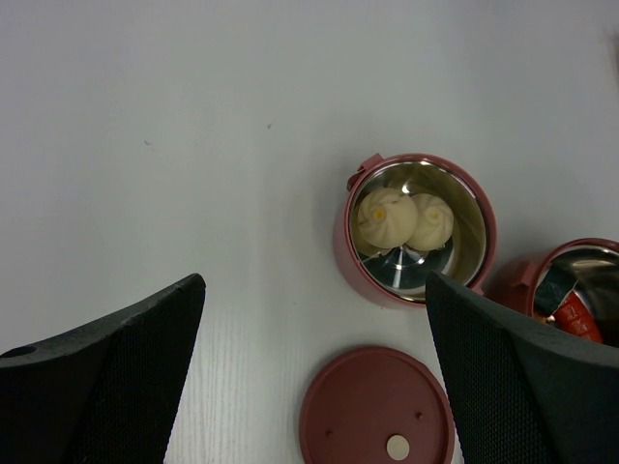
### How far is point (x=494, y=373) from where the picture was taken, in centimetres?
9.1 centimetres

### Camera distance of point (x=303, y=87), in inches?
17.0 inches

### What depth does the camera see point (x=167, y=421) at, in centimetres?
11.3 centimetres

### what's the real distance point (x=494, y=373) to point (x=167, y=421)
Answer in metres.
0.094 metres

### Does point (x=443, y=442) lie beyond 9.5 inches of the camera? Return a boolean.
True

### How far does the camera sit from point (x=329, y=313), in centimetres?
37.8 centimetres

